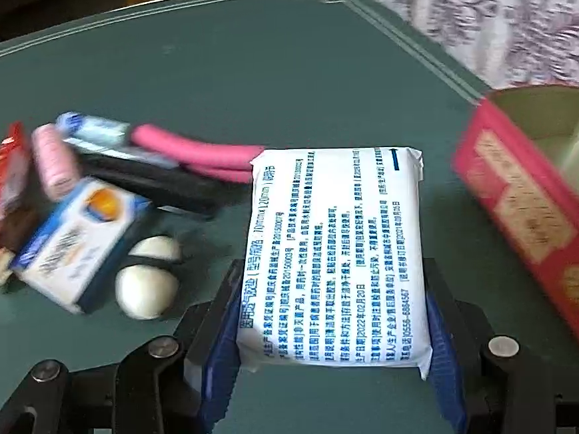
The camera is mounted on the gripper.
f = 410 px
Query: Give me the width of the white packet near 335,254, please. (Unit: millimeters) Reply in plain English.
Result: Looks like 49mm.
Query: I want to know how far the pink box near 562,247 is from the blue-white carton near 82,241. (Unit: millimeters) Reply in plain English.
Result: Around 279mm.
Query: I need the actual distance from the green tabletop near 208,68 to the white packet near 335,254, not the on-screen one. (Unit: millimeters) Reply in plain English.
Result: Around 324mm, point to point.
